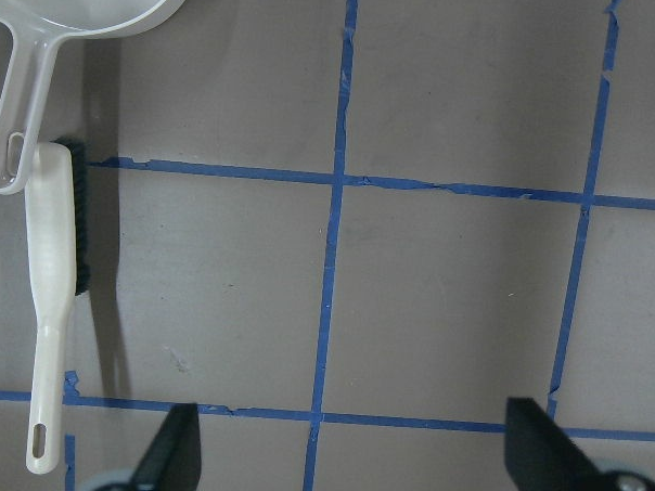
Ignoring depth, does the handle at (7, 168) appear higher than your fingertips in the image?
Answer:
yes
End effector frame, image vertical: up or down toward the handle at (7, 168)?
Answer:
up
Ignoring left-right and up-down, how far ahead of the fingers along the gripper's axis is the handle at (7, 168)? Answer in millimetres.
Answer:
~232 mm
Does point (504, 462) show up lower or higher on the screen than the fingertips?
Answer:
lower
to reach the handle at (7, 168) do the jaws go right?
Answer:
no
